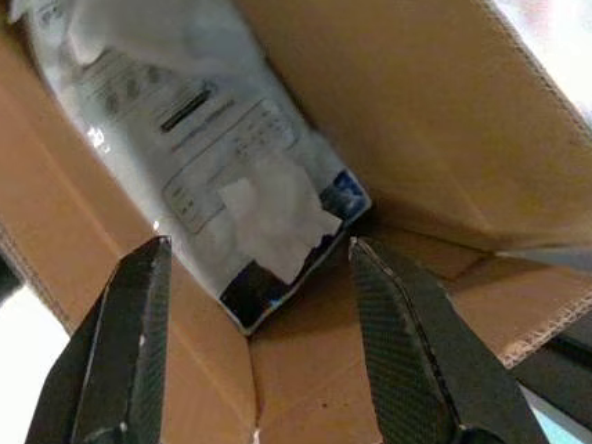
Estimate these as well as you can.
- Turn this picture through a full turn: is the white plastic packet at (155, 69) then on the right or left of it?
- left
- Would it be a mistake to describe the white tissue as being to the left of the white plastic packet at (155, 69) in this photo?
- yes
